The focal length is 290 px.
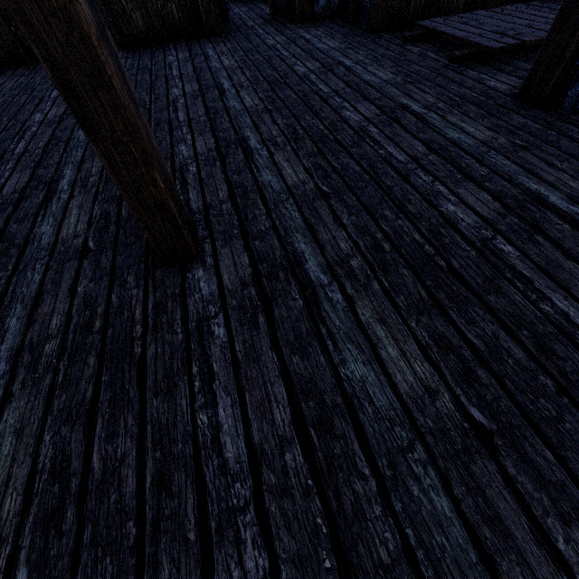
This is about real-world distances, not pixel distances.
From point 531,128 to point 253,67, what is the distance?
4.22 metres

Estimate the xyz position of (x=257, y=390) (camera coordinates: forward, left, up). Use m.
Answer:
(1.51, 0.17, -0.53)

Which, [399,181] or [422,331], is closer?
[422,331]

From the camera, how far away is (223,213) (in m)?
2.46

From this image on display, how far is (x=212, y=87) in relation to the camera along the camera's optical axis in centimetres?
445

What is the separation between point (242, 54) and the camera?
5.44m

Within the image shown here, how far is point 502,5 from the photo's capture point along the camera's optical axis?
600 cm

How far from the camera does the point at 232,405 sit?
1.47 metres

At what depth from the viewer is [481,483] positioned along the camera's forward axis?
1.20m

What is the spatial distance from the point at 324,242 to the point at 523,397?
145 centimetres

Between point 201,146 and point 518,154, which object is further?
point 201,146

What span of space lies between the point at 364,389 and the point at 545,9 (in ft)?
25.3

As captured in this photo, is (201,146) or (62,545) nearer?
(62,545)

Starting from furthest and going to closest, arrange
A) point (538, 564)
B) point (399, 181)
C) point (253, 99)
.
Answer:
point (253, 99) → point (399, 181) → point (538, 564)

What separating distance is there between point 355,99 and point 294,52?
8.25 feet

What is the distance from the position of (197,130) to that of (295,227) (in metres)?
2.23

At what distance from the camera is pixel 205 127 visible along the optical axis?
357 cm

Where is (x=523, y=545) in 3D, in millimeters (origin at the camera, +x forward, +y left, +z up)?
(1077, -870, -951)

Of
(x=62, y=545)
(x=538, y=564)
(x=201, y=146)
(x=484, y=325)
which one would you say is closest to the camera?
(x=538, y=564)

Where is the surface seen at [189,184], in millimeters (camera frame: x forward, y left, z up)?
(2787, 962, 1015)

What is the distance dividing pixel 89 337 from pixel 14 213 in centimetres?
189

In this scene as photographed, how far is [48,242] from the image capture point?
2.40 meters

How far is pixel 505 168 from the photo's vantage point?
2.56 metres
